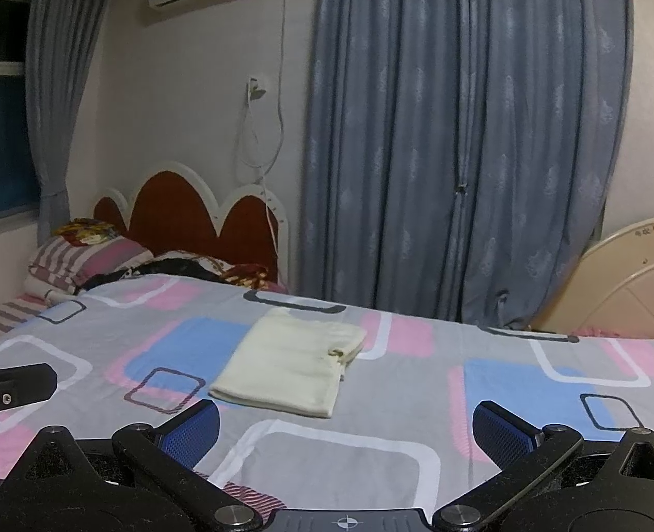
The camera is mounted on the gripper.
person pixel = person not found
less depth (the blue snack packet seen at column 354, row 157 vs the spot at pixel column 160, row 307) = no blue snack packet visible
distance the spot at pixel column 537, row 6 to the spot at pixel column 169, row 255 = 1.97 m
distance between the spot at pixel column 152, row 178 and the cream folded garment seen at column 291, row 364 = 1.75 m
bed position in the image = column 451, row 391
